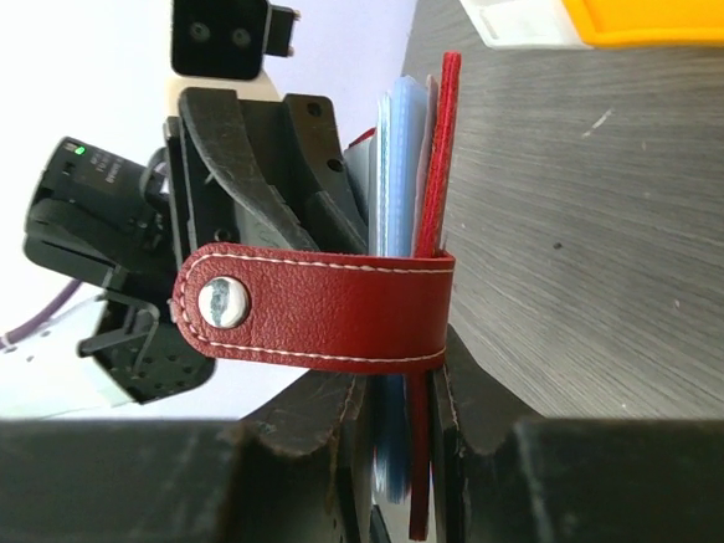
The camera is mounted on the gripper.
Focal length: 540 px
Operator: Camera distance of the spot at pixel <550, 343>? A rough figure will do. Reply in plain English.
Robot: The spot at pixel <550, 343> appears at a camera distance of 29 cm.
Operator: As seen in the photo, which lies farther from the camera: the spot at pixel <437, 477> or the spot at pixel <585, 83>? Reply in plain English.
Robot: Measured from the camera, the farther of the spot at pixel <437, 477> and the spot at pixel <585, 83> is the spot at pixel <585, 83>.
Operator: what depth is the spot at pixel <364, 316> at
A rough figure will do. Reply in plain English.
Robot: The camera's distance to the spot at pixel <364, 316> comes out to 9 cm.
